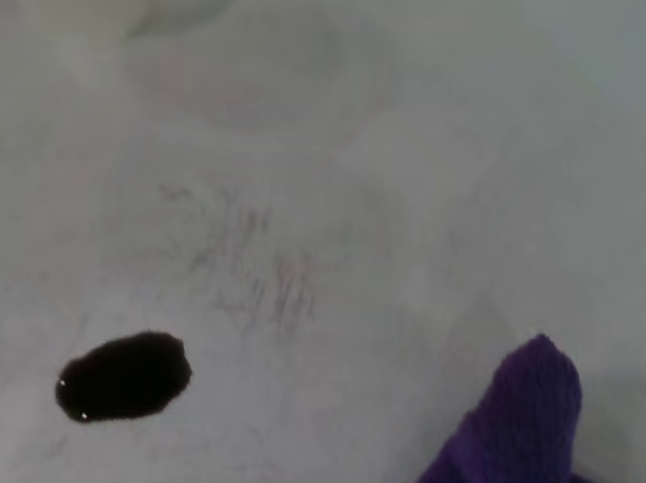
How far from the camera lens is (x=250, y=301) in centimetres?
25.0

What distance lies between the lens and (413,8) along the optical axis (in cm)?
30.8

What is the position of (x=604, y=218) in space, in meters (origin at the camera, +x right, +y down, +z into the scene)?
(0.106, -0.009, 0.274)

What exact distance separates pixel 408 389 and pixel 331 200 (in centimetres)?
7.4

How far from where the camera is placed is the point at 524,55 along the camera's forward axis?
303 millimetres

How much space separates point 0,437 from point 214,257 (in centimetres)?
8.8

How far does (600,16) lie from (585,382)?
6.42 inches

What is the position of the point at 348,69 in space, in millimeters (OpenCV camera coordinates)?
(10, -69, 292)

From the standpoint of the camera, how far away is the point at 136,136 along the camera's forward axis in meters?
0.272

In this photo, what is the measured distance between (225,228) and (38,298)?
0.218 feet

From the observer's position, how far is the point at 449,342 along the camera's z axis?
250 mm

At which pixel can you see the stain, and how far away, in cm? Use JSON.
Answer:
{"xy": [123, 375], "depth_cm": 23.6}

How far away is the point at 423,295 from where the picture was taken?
10.07 inches

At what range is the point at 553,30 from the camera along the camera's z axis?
31.0cm

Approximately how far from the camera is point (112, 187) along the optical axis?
0.862 feet
